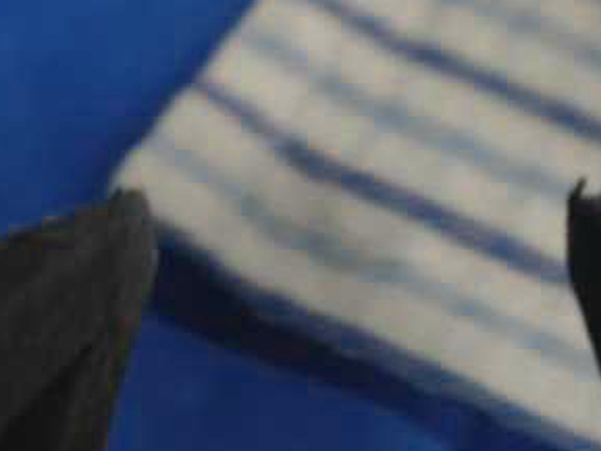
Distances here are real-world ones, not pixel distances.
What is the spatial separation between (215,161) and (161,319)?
28 millimetres

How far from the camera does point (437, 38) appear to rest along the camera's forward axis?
0.762 ft

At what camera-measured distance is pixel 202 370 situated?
212 mm

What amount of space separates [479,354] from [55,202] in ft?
0.244

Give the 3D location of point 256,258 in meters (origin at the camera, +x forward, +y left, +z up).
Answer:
(0.217, 0.007, -0.005)

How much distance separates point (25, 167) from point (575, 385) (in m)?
0.097

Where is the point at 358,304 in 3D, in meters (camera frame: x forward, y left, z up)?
(0.214, -0.009, -0.013)

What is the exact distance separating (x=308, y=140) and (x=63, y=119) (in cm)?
4.3

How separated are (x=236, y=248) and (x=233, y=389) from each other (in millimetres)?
23

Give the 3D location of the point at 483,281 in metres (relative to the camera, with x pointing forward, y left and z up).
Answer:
(0.214, -0.030, -0.009)

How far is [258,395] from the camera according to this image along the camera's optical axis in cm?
21.0

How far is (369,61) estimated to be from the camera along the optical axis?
0.230 meters

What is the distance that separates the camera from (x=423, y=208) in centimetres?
22.0

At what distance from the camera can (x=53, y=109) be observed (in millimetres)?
229

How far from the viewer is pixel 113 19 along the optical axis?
0.236 metres

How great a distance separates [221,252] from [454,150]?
43 millimetres

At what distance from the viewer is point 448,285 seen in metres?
0.214

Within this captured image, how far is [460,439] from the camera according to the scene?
20.7cm
